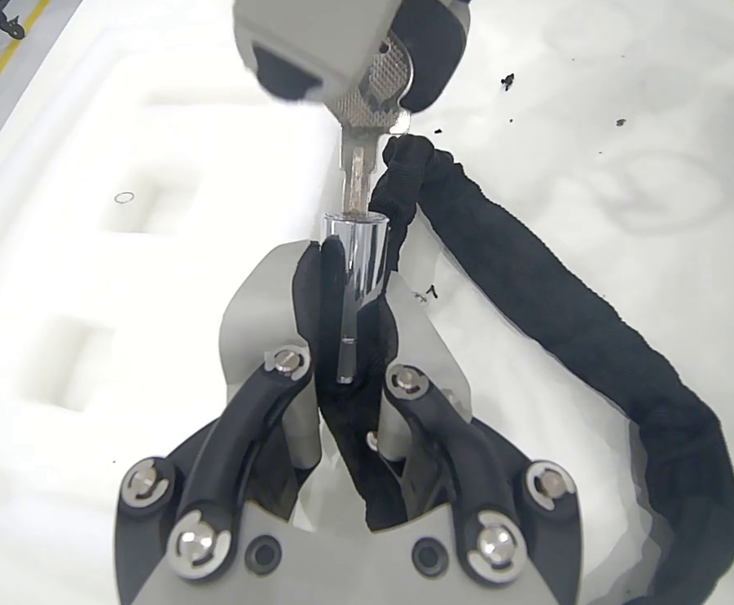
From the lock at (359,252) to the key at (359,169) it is 2.2 cm.
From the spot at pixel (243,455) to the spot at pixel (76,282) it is 17.0 cm.
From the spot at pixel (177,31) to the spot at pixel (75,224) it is 16.2 cm.
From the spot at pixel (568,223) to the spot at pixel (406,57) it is 15.4 cm.
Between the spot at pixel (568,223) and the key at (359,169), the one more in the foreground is the key at (359,169).
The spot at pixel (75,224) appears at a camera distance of 20.0 cm.
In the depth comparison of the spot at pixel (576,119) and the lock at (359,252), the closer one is the lock at (359,252).
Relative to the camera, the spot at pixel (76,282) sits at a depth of 18.3 cm.
